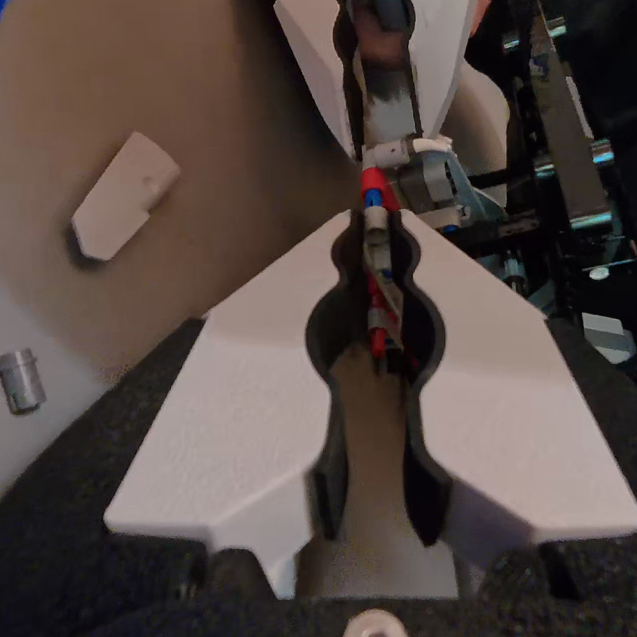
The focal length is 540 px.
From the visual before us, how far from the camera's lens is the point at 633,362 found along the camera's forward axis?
0.737 feet

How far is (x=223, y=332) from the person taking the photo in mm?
97

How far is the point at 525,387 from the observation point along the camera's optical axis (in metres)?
0.081

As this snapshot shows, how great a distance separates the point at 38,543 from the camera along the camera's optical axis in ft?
0.225

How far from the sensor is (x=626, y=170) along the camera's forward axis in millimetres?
306

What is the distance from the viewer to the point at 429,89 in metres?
0.154

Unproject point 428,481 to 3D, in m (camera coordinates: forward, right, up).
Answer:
(0.072, 0.015, -0.021)

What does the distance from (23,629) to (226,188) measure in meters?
0.123

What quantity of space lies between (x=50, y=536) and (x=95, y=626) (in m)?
0.013

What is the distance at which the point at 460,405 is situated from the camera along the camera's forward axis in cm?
7.9

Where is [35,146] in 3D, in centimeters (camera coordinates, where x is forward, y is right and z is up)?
(11.7, -5.6, 3.6)

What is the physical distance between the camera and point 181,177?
5.85 inches

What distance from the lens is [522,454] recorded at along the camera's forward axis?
72 millimetres

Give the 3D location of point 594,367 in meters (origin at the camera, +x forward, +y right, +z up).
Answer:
(0.083, 0.045, -0.008)
